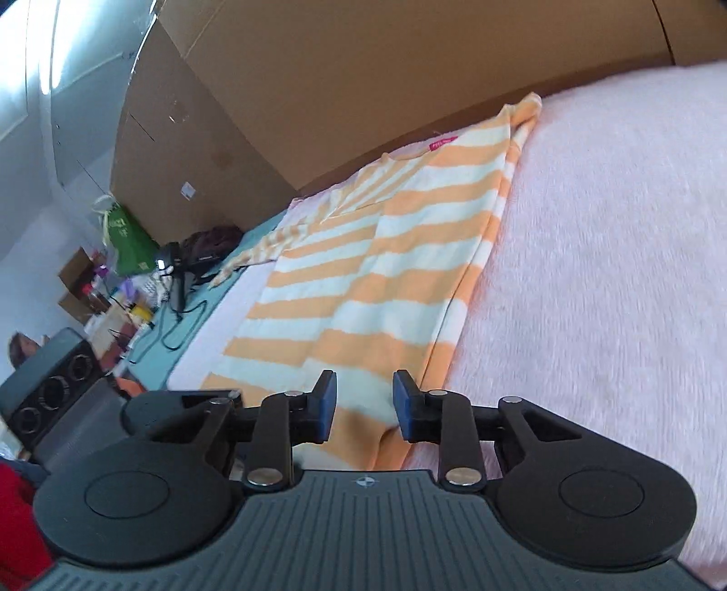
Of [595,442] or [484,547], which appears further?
[595,442]

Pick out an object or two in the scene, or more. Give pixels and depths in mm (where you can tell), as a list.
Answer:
- green bag [123, 241]: 1198 mm
- pink fleecy cover [591, 273]: 153 mm
- teal mat [196, 314]
- orange-and-white striped garment [386, 255]: 278 mm

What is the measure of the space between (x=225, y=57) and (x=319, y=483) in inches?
24.06

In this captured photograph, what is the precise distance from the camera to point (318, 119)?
486mm

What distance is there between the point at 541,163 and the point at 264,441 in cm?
29.1

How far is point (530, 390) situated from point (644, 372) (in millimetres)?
53

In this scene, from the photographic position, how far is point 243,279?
1.788 ft

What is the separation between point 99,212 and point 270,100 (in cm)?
124.1

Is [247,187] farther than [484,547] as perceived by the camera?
Yes

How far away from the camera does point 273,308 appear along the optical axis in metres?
0.364

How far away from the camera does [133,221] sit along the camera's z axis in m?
1.165

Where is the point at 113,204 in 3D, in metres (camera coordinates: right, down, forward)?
(-1.107, -0.386, 1.122)

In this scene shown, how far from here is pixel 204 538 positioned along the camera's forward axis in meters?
0.036

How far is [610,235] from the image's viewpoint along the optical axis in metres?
0.158

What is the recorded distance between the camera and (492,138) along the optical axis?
0.296 metres

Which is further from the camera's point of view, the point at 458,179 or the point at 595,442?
the point at 458,179

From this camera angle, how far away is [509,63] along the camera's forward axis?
0.318 meters

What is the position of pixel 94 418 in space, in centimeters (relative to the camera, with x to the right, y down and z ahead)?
(-17.6, 7.9, 15.2)
